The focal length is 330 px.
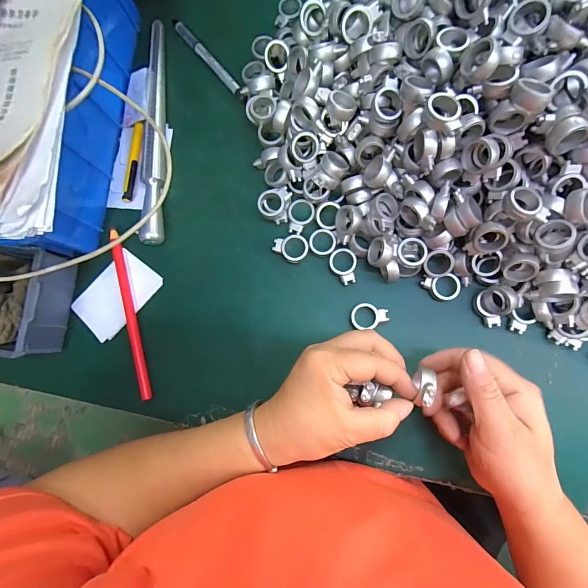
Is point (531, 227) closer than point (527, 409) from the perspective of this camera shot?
No

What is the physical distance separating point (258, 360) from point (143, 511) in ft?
0.467

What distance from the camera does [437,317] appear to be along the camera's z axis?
30.6 cm

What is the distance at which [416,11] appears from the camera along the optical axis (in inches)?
10.85

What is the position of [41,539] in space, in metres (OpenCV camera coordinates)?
(-0.132, 0.129, 0.177)

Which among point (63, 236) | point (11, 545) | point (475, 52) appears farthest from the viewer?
point (63, 236)

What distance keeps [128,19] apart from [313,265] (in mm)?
315

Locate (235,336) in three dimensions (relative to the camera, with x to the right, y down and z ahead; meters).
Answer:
(-0.056, 0.042, 0.327)

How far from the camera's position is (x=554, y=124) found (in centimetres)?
23.9

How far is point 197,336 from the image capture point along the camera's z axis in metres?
0.332

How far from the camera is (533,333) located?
0.950ft

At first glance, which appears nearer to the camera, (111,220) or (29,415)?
(111,220)

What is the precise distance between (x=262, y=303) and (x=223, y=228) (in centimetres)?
8.7

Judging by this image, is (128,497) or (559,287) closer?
(128,497)

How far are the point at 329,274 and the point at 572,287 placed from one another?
0.197 metres

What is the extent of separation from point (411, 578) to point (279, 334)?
0.664ft

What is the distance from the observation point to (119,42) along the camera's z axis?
13.77 inches

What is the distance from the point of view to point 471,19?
260mm

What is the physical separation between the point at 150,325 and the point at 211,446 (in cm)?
15.3

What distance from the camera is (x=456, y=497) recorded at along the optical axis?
0.351 m

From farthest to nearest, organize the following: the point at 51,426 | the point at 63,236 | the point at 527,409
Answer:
1. the point at 51,426
2. the point at 63,236
3. the point at 527,409

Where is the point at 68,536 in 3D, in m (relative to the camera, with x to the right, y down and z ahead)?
(-0.125, 0.136, 0.187)

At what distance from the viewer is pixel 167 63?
373 mm
